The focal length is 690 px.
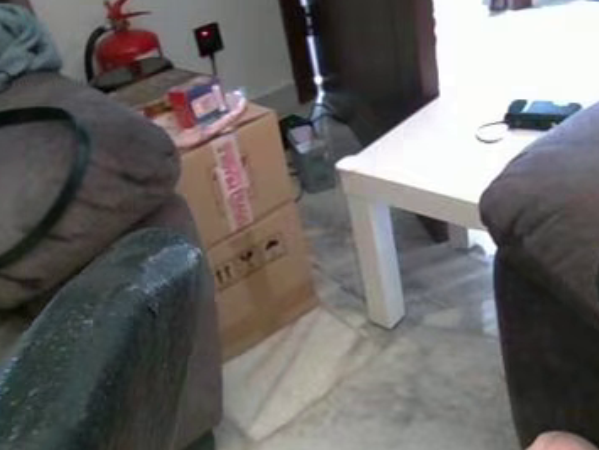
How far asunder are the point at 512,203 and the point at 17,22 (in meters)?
0.828

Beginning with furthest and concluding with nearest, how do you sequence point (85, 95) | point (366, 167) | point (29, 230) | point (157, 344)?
point (366, 167) > point (85, 95) > point (29, 230) > point (157, 344)

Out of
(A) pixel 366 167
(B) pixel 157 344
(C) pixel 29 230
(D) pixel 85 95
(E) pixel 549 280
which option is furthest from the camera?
(A) pixel 366 167

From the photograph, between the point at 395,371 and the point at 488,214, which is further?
the point at 395,371

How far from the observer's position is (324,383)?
1.158 m

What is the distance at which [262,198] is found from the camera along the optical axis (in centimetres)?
117.2

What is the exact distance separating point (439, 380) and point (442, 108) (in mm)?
468

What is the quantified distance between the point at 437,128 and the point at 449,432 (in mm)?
486

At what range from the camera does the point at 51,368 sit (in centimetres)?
6.5

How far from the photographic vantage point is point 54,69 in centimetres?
108.8

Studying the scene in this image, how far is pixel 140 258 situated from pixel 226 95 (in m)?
1.113

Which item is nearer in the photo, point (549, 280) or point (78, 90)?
point (549, 280)

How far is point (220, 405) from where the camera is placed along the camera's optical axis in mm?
1012

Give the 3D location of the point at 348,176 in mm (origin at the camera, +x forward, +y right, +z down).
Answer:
(1076, 79, -78)

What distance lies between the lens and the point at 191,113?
1.092 metres

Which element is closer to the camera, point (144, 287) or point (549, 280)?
point (144, 287)

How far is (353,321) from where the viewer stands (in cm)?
128.0

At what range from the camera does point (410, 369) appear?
3.749 feet

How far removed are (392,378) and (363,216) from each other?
27.9 centimetres

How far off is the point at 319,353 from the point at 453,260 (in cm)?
35.2

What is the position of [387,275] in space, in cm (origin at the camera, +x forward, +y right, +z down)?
(116.6, 15.2, 8.7)

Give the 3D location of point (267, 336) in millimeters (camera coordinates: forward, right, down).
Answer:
(1271, -57, 206)

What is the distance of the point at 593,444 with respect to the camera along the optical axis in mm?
616
